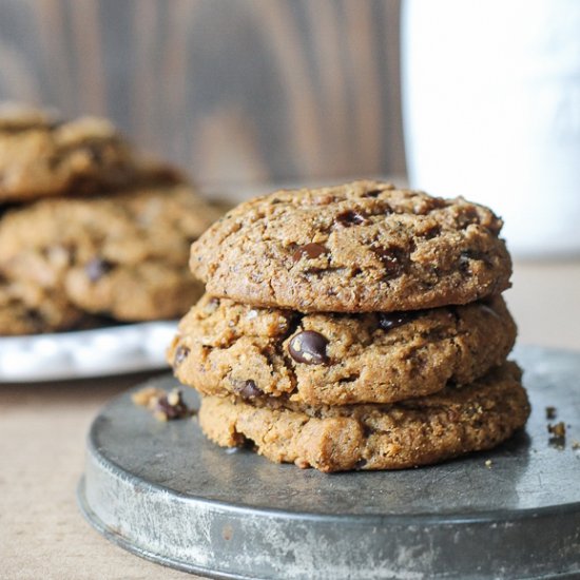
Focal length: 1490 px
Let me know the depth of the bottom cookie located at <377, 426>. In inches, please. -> Close to 13.0 in.
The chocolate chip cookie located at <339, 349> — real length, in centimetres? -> Roughly 7.7 cm at its longest.
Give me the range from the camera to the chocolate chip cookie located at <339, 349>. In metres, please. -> It's about 0.327 m away.
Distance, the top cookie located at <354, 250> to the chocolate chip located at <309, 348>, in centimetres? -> About 2.4 cm apart.
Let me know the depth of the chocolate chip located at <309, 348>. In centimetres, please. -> I'd estimate 32.7 cm.
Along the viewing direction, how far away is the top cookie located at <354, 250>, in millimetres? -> Maybe 325 mm.
